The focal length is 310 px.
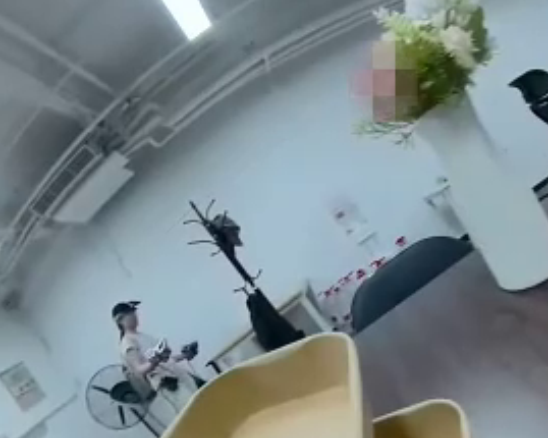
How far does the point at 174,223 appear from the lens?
3.539 m

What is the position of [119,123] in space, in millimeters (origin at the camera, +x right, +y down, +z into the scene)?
(-1542, -989, 3187)

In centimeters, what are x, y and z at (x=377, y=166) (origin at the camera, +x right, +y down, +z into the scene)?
(105.0, -58.9, 318.1)

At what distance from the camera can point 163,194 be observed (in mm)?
3600

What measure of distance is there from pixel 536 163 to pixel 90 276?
541.4 centimetres

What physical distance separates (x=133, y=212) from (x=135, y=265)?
23.29 inches

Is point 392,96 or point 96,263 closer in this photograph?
point 392,96

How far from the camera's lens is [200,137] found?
3.591m

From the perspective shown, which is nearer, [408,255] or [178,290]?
[408,255]

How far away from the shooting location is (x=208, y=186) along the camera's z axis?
11.511 feet

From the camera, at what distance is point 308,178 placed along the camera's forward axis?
330.8 centimetres

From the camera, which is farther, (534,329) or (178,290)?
(178,290)

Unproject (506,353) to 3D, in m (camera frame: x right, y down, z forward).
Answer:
(0.207, 0.112, 0.205)

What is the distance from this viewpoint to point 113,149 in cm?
315.2

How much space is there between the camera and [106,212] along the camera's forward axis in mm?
3709

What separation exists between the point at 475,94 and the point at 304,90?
191.2 cm

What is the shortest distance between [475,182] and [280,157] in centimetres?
316.5

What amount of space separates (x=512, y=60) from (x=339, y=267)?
132.26 inches

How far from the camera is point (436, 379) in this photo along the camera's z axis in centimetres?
24.6

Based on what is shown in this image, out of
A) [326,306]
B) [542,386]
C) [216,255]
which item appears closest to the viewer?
[542,386]

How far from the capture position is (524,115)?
2966 mm

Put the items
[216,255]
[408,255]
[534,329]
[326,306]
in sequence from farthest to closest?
[216,255] > [326,306] > [408,255] > [534,329]

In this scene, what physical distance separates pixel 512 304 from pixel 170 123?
3259 mm
